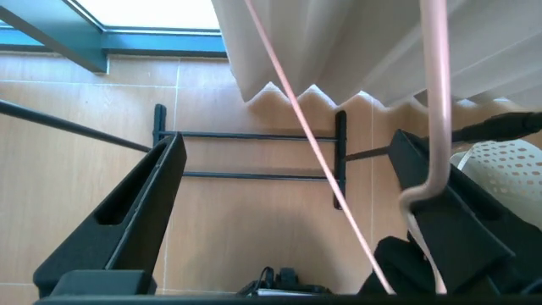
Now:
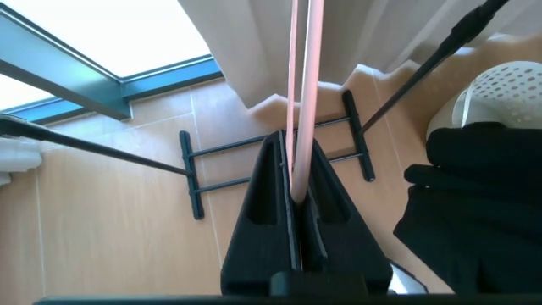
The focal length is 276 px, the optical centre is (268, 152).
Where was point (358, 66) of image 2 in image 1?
[361, 92]
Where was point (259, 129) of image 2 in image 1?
[243, 125]
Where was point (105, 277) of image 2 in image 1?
[35, 238]
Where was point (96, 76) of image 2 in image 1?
[72, 15]
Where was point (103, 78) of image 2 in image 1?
[82, 20]
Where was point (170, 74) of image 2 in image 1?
[162, 39]
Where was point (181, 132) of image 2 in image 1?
[158, 105]
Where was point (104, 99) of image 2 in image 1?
[78, 45]
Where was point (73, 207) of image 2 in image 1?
[15, 153]
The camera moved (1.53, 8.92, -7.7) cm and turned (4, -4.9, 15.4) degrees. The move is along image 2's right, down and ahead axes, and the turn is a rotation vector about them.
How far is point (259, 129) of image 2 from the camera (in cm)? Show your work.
Same point in image 1: (243, 125)
Lens distortion: small
Without the rotation = (243, 125) rotated by (-4, 4.9, -15.4) degrees = (263, 149)
Shift in y = 149 - 129 = 20 px
Pixels from centre = 149 - 152 = -3 px
Depth = (focal length × move down - pixels from centre × move ahead) / shift = (276 × 8.92 - (-3) × (-7.7)) / 20 = (2461.92 - 23.1) / 20 = 2438.82 / 20 = 121.9 cm
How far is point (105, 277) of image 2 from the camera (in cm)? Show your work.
Same point in image 1: (35, 238)
Lens distortion: small
Without the rotation = (35, 238) rotated by (-4, 4.9, -15.4) degrees = (98, 308)
Shift in y = 308 - 277 = 31 px
Pixels from centre = 308 - 152 = 156 px
Depth = (focal length × move down - pixels from centre × move ahead) / shift = (276 × 8.92 - 156 × (-7.7)) / 31 = (2461.92 - (-1201.2)) / 31 = 3663.12 / 31 = 118.2 cm
